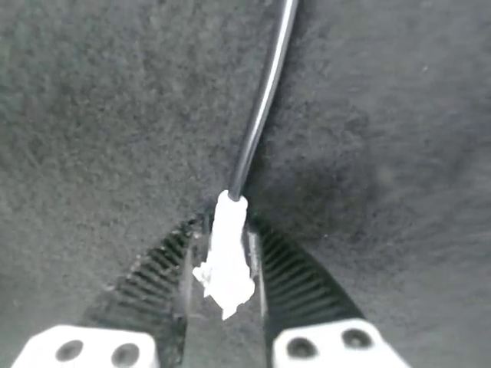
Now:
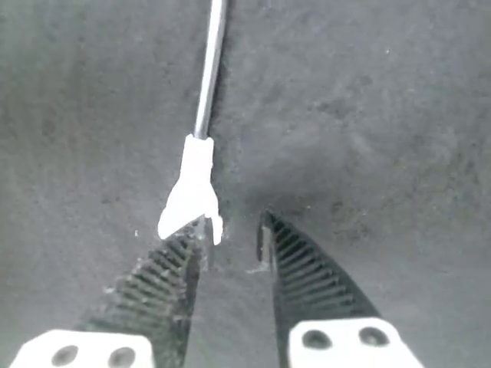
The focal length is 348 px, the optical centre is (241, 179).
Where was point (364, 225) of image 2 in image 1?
[387, 256]
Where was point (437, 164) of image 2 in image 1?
[476, 194]
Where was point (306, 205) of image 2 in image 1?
[324, 234]
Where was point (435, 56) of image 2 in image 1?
[482, 75]
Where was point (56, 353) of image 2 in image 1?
on the gripper
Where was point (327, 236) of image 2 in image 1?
[346, 266]
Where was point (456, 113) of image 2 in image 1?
out of view
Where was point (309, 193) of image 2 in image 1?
[326, 224]
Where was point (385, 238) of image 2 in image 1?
[411, 268]
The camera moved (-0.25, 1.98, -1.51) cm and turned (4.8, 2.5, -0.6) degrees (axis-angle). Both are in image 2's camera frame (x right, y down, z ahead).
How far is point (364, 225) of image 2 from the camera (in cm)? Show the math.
Match in image 1: (387, 256)
Lens distortion: small
Corrected for the turn = (387, 256) rotated by (-4.8, -2.5, 0.6) degrees = (372, 287)
Parallax in y = 287 - 225 = 62 px
Pixels from centre = 287 - 179 = 108 px
Depth = (focal length · move down - pixels from centre · move ahead) / parallax = (348 · 1.98 - 108 · (-1.51)) / 62 = (689.04 - (-163.08)) / 62 = 852.12 / 62 = 13.7 cm
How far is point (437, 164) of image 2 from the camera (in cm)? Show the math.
Match in image 1: (476, 194)
Lens distortion: small
Corrected for the turn = (476, 194) rotated by (-4.8, -2.5, 0.6) degrees = (456, 225)
Parallax in y = 225 - 164 = 61 px
Pixels from centre = 225 - 179 = 46 px
Depth = (focal length · move down - pixels from centre · move ahead) / parallax = (348 · 1.98 - 46 · (-1.51)) / 61 = (689.04 - (-69.46)) / 61 = 758.5 / 61 = 12.4 cm
